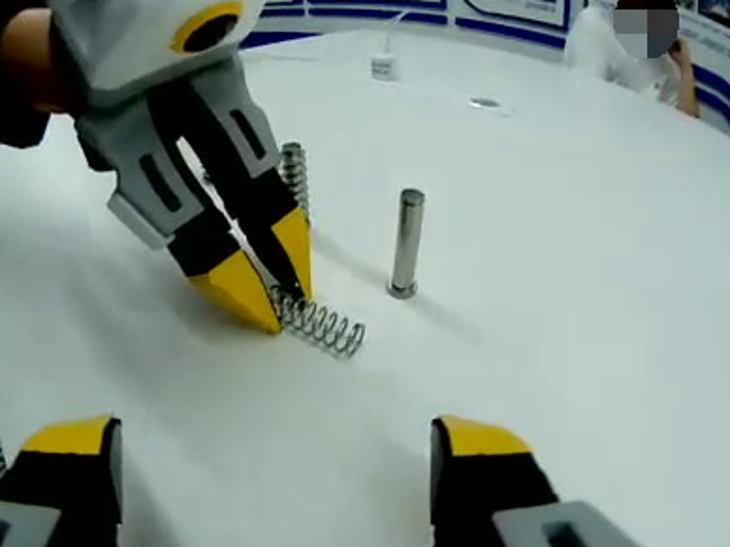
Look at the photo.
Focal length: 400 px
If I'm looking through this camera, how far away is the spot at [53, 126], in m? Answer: 0.458 m
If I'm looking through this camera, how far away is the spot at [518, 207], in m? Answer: 0.287 m
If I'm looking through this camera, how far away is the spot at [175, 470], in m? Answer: 0.127 m
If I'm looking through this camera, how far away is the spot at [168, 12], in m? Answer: 0.086 m
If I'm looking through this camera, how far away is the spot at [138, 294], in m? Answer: 0.198 m
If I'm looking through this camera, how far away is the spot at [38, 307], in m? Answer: 0.179 m
